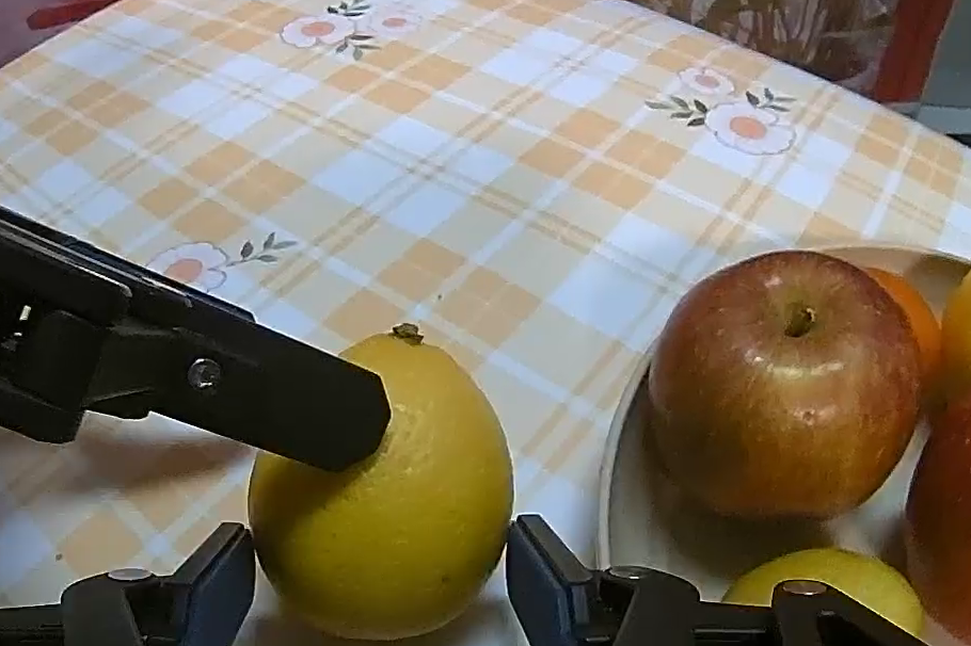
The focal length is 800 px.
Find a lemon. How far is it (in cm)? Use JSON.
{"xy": [382, 547], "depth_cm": 12.8}
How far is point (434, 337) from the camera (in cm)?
23.9
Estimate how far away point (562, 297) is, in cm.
24.4
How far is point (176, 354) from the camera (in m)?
0.111
